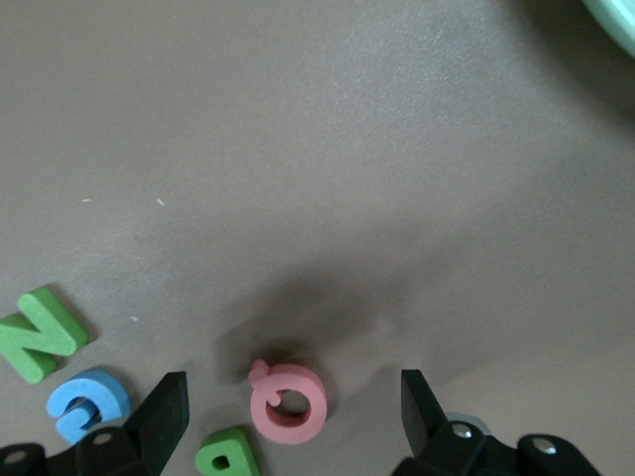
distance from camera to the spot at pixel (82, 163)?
Depth: 15 cm.
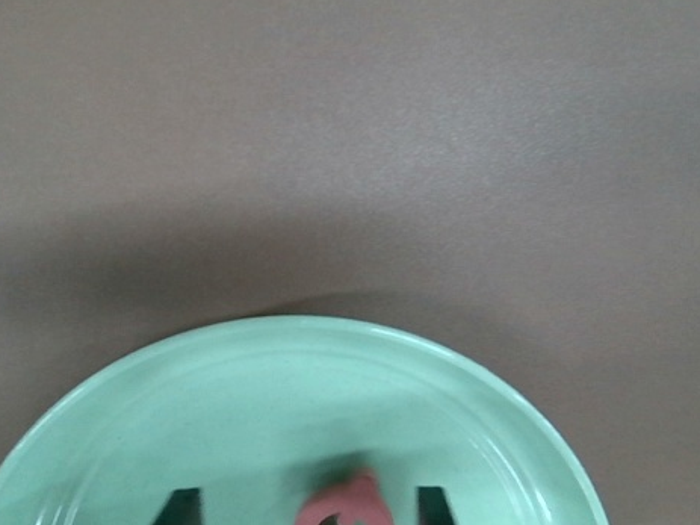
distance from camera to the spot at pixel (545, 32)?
Depth: 18 cm.
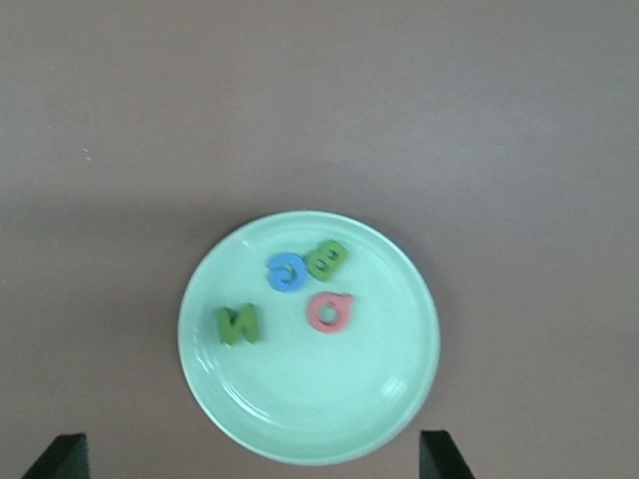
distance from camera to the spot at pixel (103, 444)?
Depth: 47 cm.
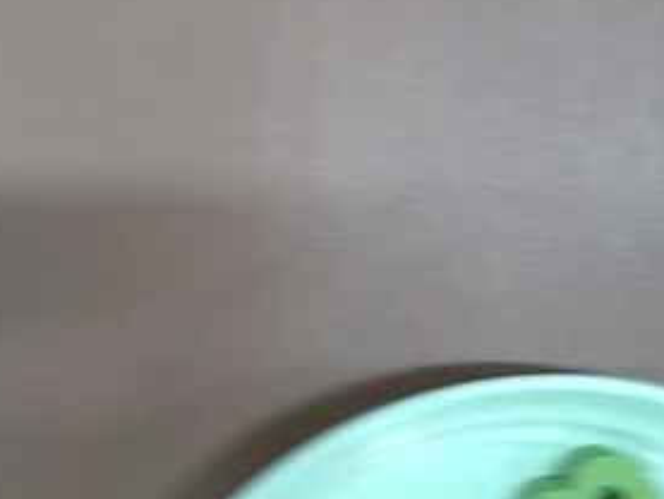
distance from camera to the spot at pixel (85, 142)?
Depth: 21 cm.
